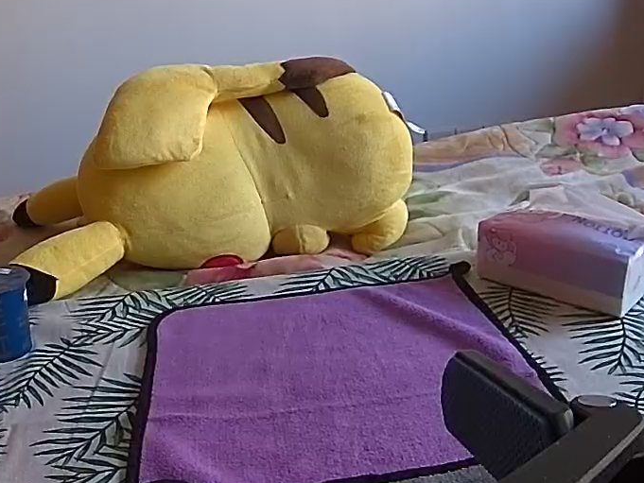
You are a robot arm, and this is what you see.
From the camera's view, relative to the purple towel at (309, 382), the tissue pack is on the right.
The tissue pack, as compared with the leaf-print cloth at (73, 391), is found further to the right in the image.
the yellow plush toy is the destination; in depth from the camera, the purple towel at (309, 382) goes farther
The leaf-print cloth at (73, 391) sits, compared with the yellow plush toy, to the left in the photo.
